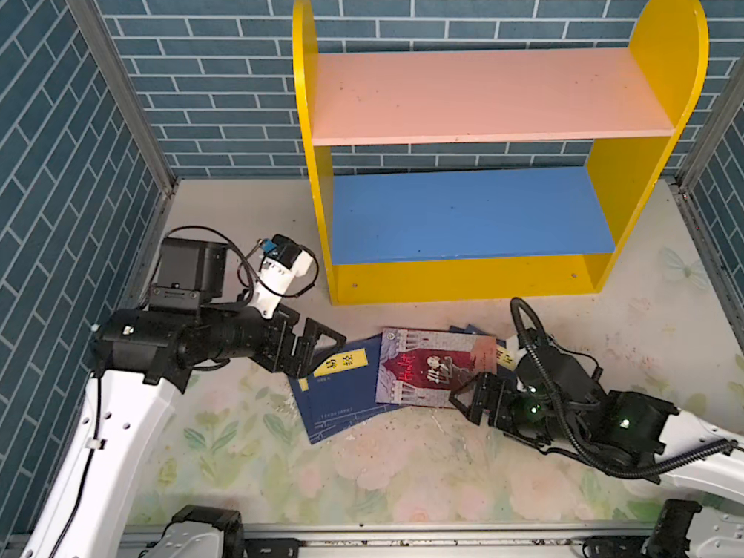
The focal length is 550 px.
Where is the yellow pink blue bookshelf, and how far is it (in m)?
(397, 234), 0.939 m
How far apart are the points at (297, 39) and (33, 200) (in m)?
0.506
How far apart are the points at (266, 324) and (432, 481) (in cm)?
40.0
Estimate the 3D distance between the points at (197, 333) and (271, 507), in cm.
43.2
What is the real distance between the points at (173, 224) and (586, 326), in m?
0.879
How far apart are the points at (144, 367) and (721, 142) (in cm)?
117.9
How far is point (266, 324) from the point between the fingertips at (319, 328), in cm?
10.4
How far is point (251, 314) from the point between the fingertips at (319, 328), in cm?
12.0
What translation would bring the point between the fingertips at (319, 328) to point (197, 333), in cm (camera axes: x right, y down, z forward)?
-8.3, -3.1, -19.9
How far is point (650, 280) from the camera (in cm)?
107.5
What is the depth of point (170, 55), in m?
1.046
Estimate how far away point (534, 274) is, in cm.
107.0
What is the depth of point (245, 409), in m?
0.907
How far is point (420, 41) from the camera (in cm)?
102.0
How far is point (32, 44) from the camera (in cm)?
85.0
